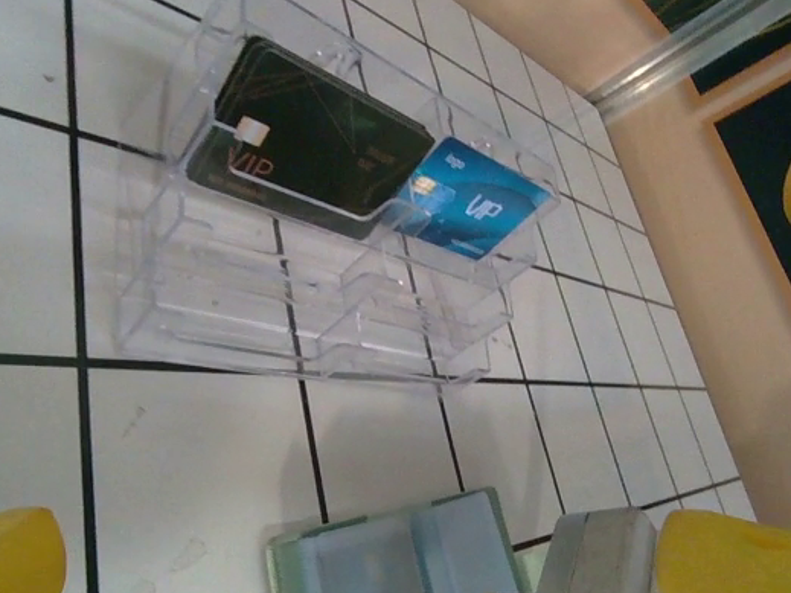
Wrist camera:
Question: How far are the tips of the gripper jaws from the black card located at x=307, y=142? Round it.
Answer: 17 cm.

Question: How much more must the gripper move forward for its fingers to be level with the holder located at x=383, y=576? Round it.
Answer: 11 cm.

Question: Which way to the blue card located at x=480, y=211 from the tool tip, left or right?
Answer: Right.

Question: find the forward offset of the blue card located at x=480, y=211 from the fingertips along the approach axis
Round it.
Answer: 23 cm.

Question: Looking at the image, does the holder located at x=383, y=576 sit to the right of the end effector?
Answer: Yes.

